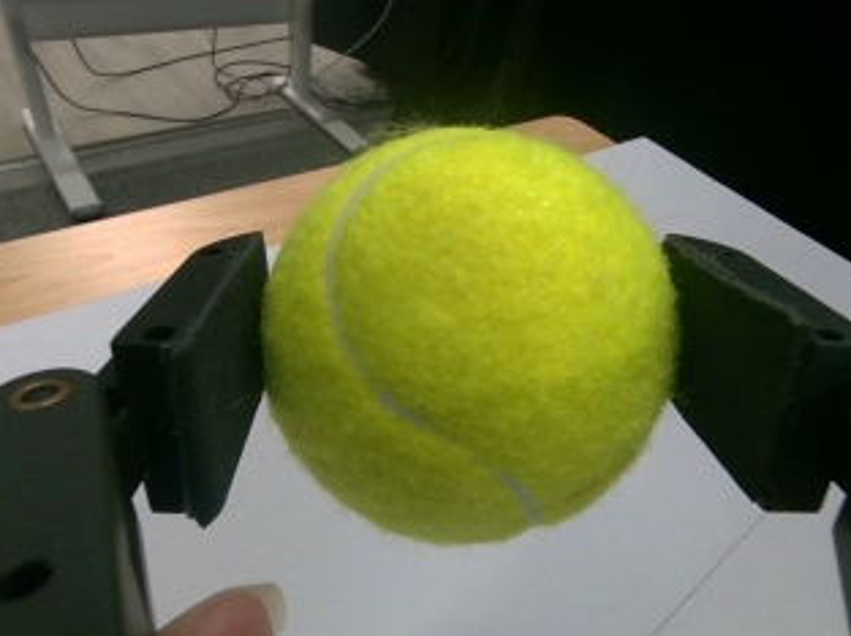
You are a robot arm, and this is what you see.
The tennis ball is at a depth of 3.3 inches.
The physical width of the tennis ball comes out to 2.7 inches.
